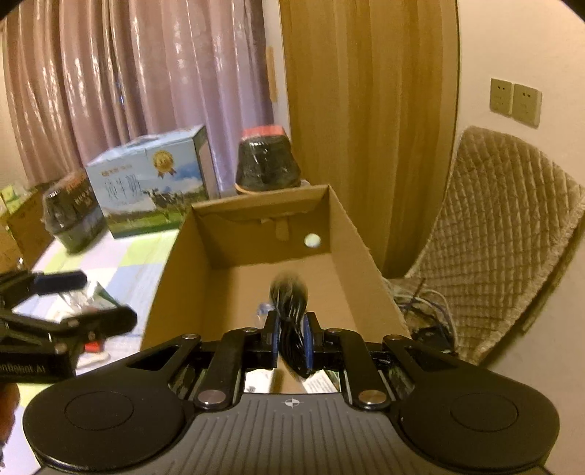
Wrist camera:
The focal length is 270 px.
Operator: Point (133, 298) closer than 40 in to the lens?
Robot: yes
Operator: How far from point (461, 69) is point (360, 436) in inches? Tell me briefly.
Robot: It comes to 35.4 in.
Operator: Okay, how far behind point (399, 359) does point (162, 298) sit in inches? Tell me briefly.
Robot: It's 7.4 in deeper.
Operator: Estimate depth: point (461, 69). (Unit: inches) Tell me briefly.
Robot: About 21.5 in from the camera.
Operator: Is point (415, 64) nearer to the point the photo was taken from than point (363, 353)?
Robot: no
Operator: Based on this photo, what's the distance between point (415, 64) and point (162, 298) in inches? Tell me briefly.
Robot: About 30.9 in.
